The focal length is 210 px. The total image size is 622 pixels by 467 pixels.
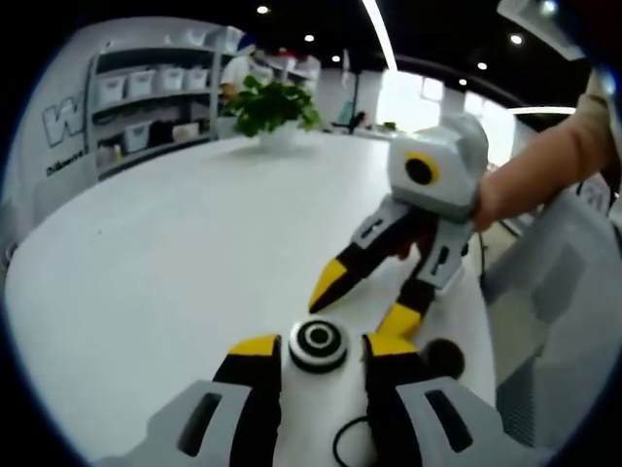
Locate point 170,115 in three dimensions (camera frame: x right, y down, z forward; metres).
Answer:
(-1.782, -1.504, 1.697)

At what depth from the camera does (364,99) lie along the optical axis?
3.983 meters

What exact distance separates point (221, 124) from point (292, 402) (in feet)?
4.798

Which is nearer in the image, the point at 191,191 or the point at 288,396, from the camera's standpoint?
the point at 288,396

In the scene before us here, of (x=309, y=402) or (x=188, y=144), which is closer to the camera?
(x=309, y=402)

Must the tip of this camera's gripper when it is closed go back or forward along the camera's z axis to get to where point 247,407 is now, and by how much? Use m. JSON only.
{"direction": "back", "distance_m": 0.066}

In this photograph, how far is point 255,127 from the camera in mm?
627

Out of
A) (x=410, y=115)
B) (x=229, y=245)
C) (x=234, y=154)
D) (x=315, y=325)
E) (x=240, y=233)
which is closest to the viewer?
(x=315, y=325)

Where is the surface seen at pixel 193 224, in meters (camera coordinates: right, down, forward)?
(-0.185, -0.023, 0.271)

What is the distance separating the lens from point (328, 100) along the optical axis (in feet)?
13.121

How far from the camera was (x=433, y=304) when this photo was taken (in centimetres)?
18.6

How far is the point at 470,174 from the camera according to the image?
0.117 m

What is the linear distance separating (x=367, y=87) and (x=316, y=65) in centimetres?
135.6

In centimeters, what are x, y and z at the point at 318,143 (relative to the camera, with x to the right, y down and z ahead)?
(0.4, -49.1, 98.2)

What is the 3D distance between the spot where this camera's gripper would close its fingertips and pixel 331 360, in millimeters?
22

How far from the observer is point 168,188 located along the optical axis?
39.0 cm

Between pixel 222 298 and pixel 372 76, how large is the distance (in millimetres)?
5397

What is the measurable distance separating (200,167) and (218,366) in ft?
1.929

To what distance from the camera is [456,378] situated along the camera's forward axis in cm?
10.0

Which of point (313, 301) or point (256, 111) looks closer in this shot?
point (313, 301)

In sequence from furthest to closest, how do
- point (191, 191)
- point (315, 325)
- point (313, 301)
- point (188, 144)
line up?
point (188, 144)
point (191, 191)
point (313, 301)
point (315, 325)

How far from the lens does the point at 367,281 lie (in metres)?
0.209

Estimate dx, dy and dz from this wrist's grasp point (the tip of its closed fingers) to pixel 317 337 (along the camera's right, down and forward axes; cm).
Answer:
(-0.4, 0.9, 1.6)

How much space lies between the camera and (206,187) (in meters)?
0.396

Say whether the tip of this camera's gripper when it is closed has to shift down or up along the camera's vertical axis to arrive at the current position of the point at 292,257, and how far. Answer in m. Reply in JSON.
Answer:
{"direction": "up", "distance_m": 0.038}

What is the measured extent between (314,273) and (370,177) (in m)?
0.408
